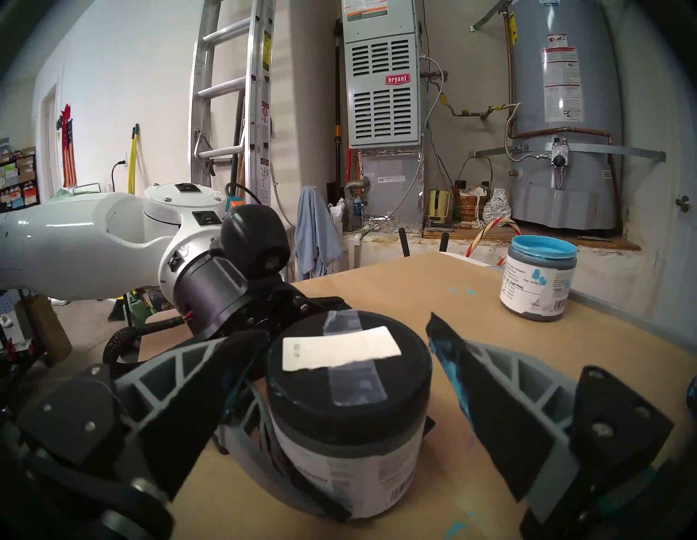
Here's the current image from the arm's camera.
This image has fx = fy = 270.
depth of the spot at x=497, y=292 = 33cm
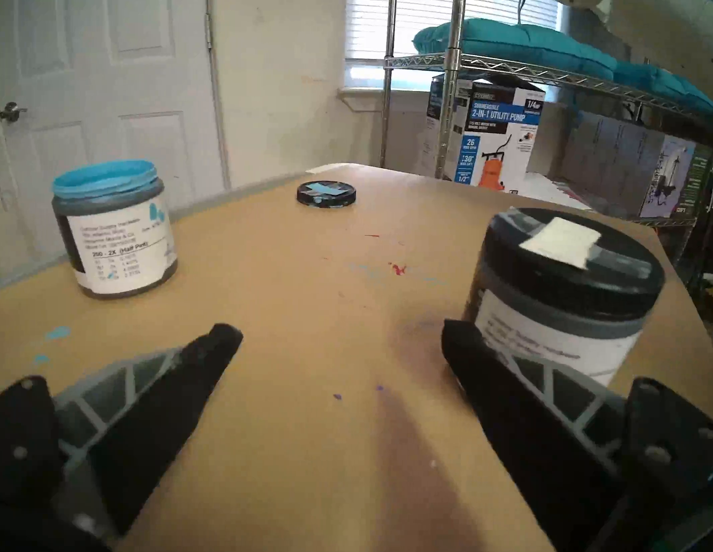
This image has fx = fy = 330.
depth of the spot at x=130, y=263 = 19cm
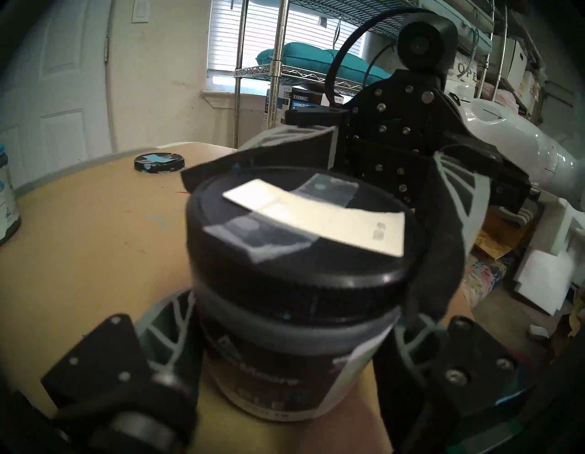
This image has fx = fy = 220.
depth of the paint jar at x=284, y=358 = 5cm
